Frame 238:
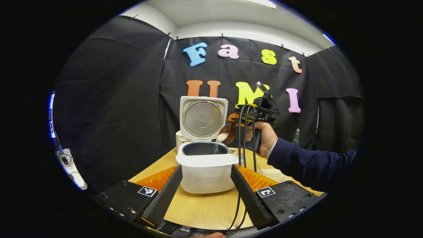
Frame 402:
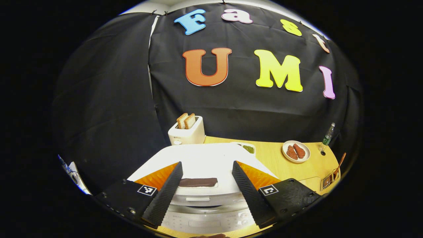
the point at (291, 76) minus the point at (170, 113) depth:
-25.3 centimetres
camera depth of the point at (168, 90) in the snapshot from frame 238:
84.7 centimetres
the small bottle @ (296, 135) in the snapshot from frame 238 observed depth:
58.9 centimetres
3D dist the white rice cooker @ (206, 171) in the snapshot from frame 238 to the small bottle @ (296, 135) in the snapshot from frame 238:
73.8 centimetres
